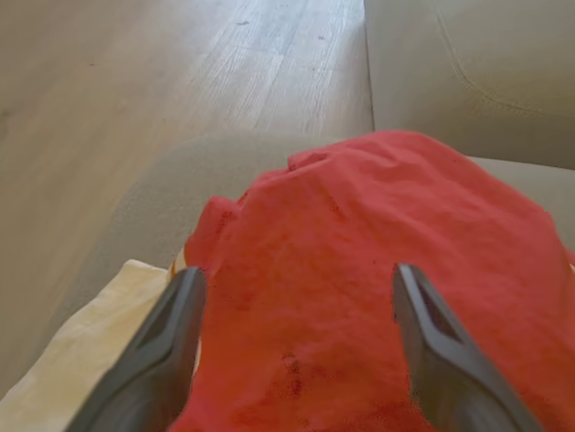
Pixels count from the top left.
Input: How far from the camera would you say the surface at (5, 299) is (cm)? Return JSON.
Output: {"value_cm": 70.3}
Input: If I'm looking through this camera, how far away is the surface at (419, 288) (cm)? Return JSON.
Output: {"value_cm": 9.5}
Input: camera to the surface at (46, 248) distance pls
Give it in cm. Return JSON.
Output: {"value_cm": 77.1}
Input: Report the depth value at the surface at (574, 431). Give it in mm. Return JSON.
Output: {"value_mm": 148}
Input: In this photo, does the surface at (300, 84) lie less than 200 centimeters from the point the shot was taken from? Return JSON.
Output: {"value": true}
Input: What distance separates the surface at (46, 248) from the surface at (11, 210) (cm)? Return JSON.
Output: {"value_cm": 11.7}
